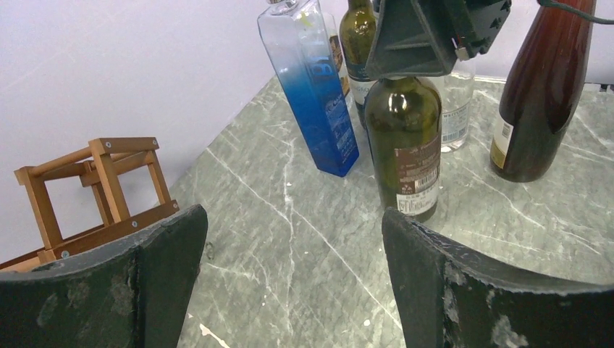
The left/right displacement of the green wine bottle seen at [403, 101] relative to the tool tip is 93mm to the right.
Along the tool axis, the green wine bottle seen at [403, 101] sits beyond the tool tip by 151mm.
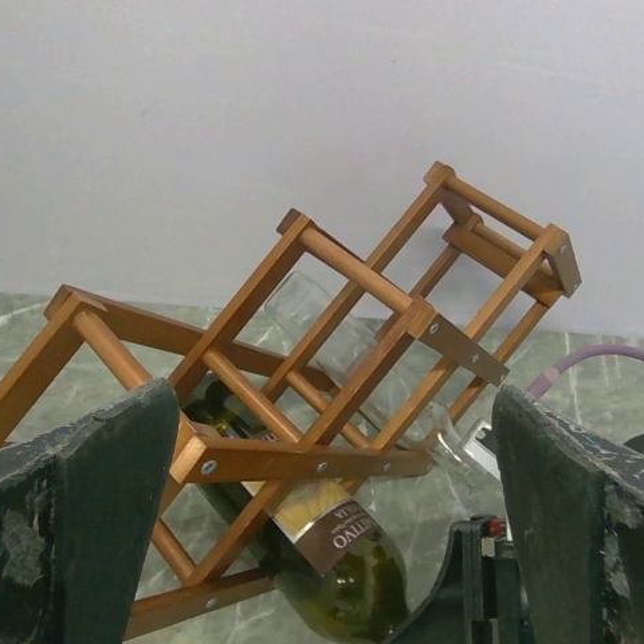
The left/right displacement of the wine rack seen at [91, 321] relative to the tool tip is 129mm to the left.
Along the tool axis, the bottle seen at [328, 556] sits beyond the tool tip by 30mm.
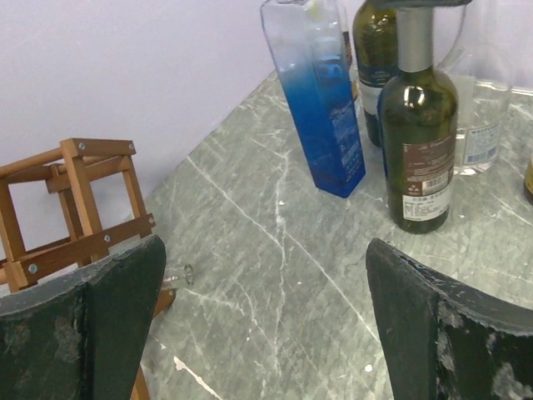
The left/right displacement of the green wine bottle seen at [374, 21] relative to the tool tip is 116mm to the right.
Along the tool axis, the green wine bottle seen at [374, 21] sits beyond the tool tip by 357mm.
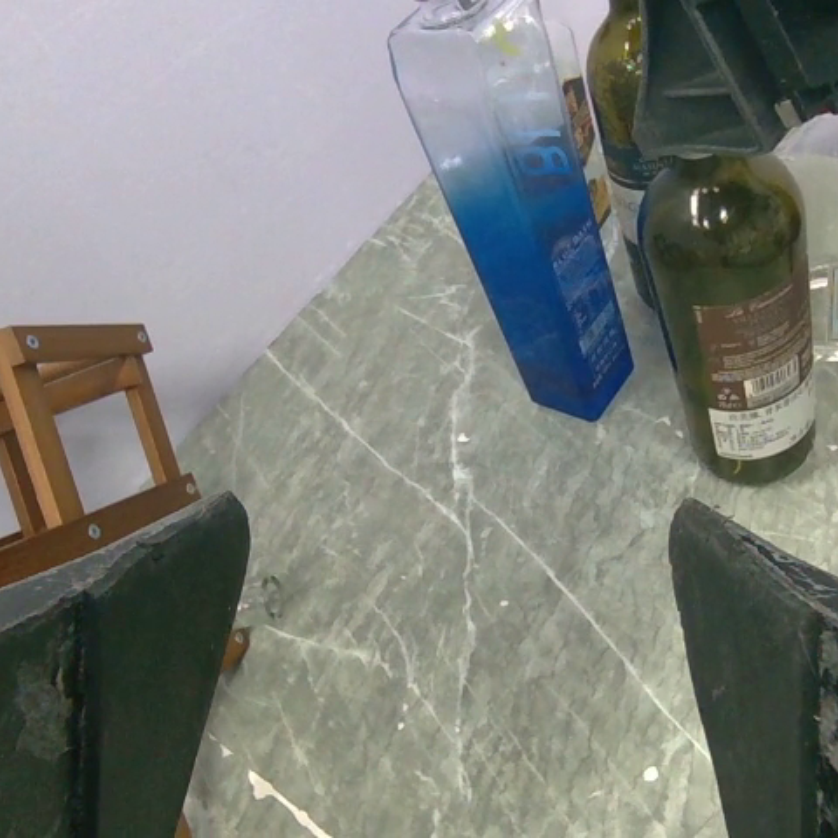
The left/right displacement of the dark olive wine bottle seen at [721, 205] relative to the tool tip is 105mm to the right.
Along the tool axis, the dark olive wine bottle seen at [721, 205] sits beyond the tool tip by 198mm.
